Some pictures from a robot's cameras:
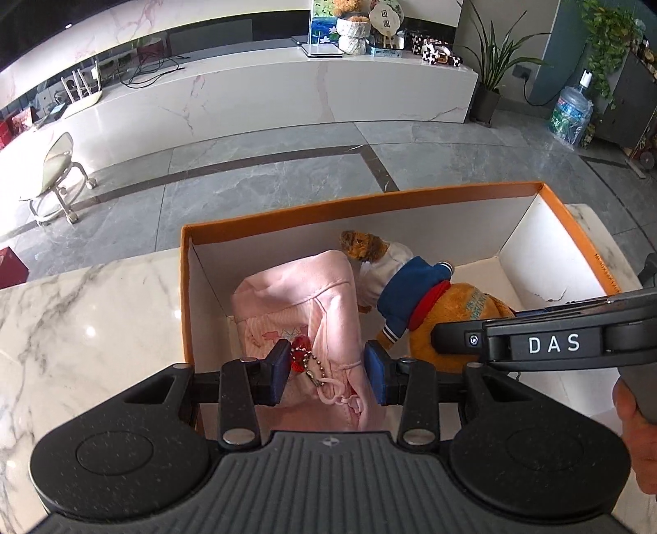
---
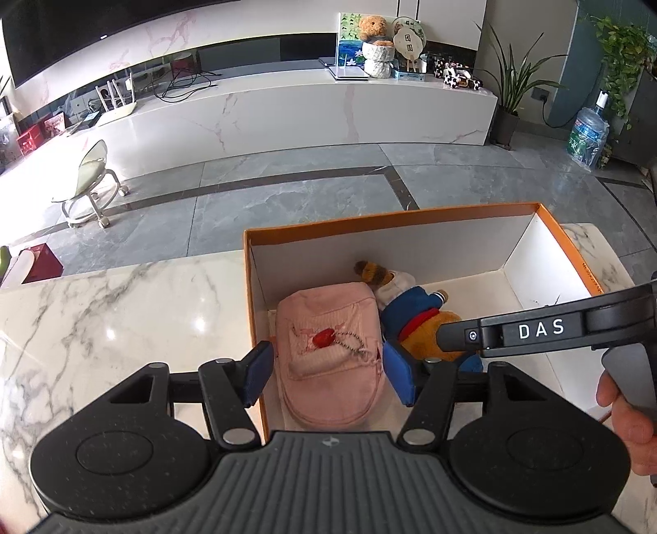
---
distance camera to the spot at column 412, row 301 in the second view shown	0.25 metres.
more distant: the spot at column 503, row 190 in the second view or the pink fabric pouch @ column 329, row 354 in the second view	The spot at column 503, row 190 in the second view.
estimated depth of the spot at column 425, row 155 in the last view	1.28 metres.
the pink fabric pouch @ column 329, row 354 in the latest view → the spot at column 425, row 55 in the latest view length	1.58 metres.
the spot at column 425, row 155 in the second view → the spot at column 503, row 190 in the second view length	0.39 metres.
